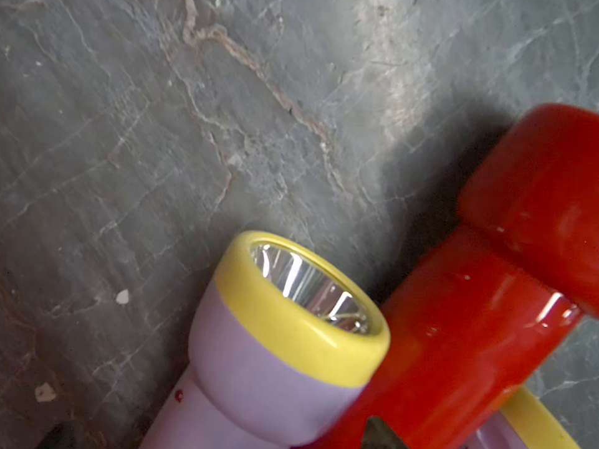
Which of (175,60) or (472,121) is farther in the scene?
(472,121)

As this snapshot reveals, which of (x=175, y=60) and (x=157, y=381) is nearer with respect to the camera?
(x=175, y=60)

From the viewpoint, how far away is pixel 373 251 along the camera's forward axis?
0.461 feet

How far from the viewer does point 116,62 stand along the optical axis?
0.106 metres

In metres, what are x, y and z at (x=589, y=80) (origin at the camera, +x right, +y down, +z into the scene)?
(0.081, -0.040, 0.138)

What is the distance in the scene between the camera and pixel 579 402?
176mm

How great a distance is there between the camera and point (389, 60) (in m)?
0.123

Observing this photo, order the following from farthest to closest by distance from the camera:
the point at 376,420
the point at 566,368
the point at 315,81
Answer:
the point at 566,368
the point at 315,81
the point at 376,420

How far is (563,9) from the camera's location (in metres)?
0.130

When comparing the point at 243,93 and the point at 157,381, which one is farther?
the point at 157,381

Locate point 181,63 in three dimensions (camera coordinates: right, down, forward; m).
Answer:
(-0.033, -0.042, 0.110)

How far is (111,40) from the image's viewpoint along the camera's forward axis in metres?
0.104

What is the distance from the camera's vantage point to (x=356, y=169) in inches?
5.15

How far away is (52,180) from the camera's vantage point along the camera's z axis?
0.365 ft

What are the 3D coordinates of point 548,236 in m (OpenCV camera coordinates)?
(0.056, 0.002, 0.111)

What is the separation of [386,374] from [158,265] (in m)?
0.071

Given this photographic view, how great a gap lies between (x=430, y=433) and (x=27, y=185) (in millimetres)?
128

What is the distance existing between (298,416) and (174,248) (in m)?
0.056

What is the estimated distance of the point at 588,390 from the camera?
17.5 centimetres

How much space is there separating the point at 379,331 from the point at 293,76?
0.224 feet

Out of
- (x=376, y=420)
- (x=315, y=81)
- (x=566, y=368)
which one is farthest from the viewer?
(x=566, y=368)

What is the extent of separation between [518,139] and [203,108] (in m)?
0.083

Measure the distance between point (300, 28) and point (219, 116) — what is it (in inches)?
1.23
